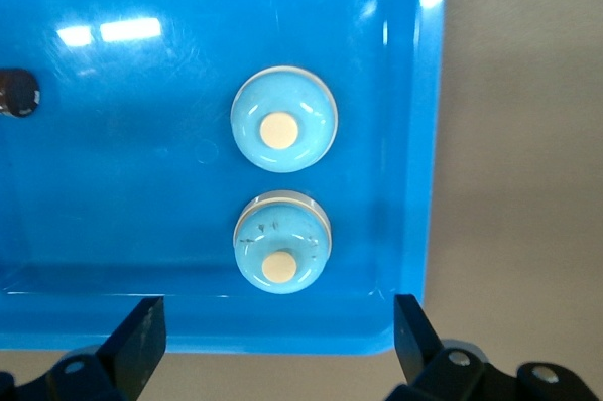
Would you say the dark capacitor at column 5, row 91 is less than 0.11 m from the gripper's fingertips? no
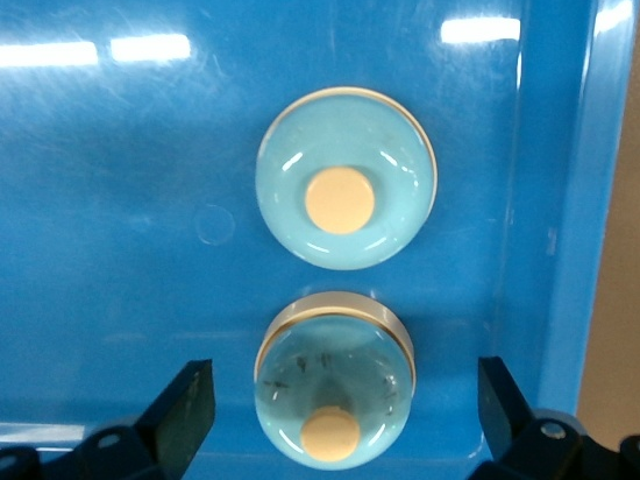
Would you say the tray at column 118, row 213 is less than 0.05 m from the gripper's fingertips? no
